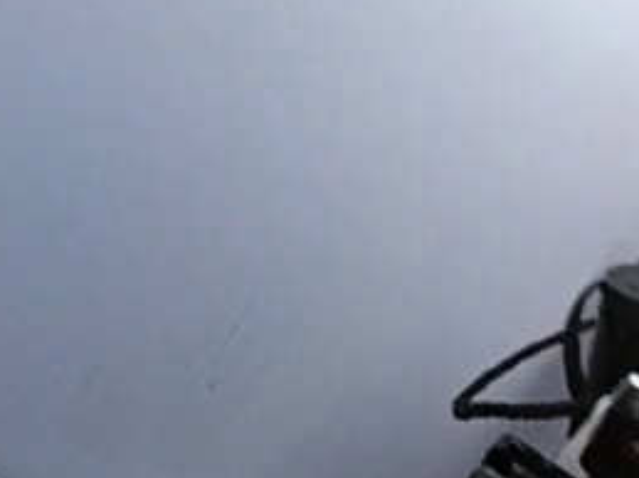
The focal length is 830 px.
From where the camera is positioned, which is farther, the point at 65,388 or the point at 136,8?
the point at 65,388

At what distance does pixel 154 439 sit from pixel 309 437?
0.176m

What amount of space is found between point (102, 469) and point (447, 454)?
1.284ft

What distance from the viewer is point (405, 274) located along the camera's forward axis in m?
0.784

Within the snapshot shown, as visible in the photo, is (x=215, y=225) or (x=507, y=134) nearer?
(x=507, y=134)

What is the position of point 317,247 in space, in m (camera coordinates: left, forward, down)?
(0.002, 0.798, 0.008)

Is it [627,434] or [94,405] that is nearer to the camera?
[627,434]

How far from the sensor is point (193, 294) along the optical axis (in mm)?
832

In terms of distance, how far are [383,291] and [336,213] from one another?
0.087m

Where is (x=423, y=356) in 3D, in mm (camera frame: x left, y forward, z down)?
(-101, 796, 112)

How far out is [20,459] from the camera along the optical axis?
3.017ft

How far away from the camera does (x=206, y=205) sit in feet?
2.659

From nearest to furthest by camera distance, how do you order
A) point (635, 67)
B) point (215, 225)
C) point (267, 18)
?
point (635, 67)
point (267, 18)
point (215, 225)

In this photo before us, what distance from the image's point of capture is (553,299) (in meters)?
0.759

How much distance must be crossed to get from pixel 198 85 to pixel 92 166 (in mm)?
141

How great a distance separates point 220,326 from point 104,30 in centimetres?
32.2

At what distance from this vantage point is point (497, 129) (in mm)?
742

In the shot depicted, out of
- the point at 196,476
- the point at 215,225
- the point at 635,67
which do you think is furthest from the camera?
the point at 196,476

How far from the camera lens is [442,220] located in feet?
2.518

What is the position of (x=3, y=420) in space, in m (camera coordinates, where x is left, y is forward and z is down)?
(0.372, 0.912, 0.207)

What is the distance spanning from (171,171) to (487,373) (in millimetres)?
360

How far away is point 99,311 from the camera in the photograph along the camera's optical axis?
0.858 metres

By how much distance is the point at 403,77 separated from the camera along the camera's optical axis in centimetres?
75.0
